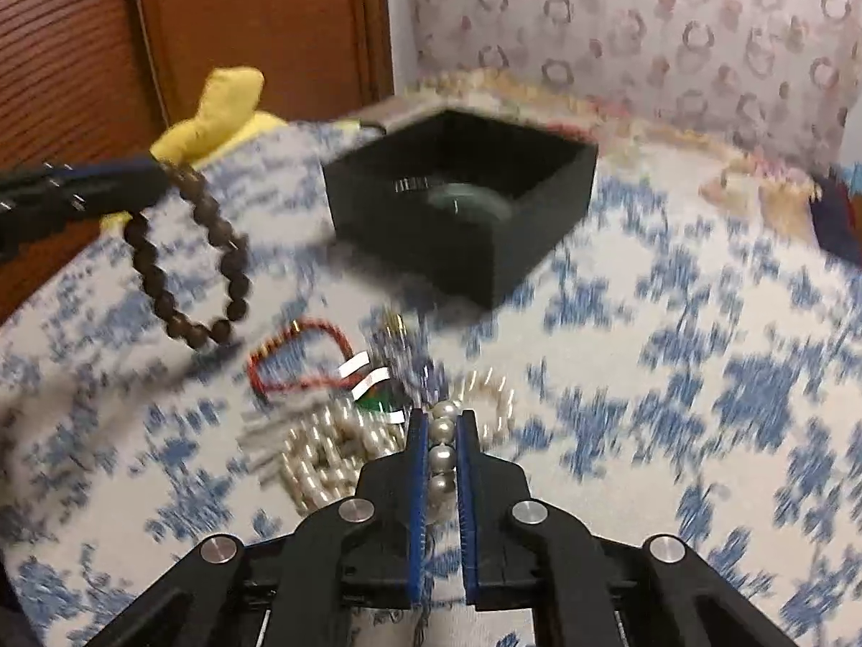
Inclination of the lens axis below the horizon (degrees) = 46°
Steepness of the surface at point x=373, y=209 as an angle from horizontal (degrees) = 89°
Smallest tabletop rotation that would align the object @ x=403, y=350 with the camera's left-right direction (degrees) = 69°
